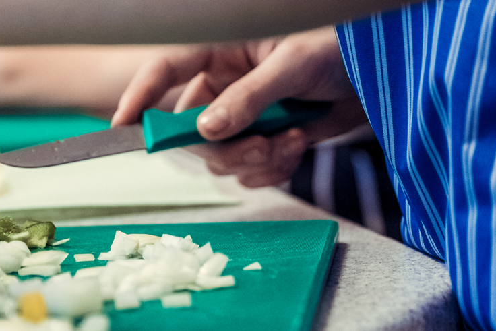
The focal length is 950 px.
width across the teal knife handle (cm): 2.3
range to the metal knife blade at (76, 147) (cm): 52.3
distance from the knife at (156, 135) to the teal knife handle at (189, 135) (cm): 2.5
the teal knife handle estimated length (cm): 10.7
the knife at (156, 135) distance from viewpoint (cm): 53.1
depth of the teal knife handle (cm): 54.9
